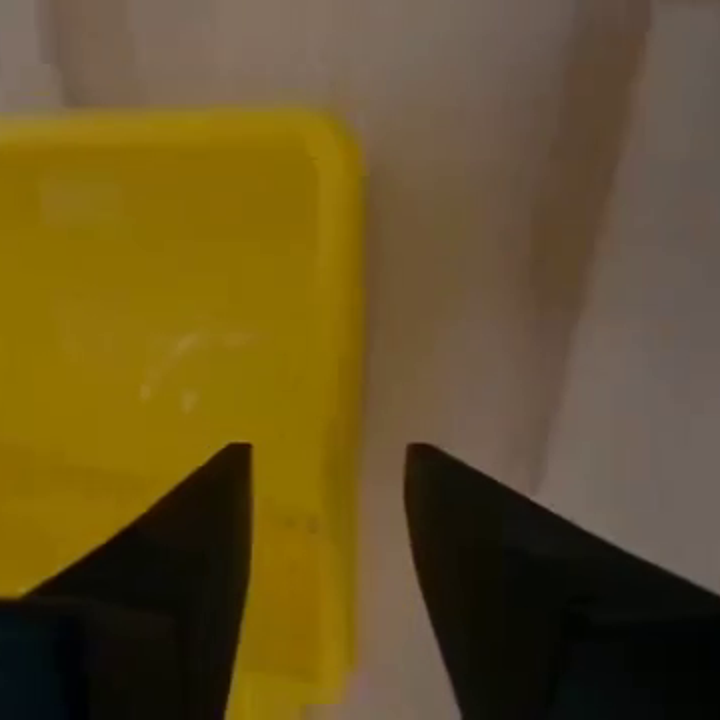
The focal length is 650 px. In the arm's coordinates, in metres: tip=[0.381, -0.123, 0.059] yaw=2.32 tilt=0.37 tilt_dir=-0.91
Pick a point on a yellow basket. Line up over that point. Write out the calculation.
Yellow basket: at (41, 299)
Where the gripper would land: (412, 360)
Offset right in the picture ≈ -0.105 m
Offset up in the picture ≈ 0.012 m
Picture right, in the arm's axes = (cos(yaw), sin(yaw)) = (cos(2.32), sin(2.32)) = (-0.681, 0.732)
Picture up, in the arm's axes = (-sin(yaw), cos(yaw)) = (-0.732, -0.681)
Move = offset right × picture right + offset up × picture up = -0.105 × (-0.681, 0.732) + 0.012 × (-0.732, -0.681) = (0.063, -0.085) m
New position = tip + move = (0.381, -0.123) + (0.063, -0.085) = (0.444, -0.208) m
Distance to move = √(0.063² + (-0.085)²) = 0.106 m
Already lined up (within 0.02 m)? 0.106 ≥ 0.02, so no
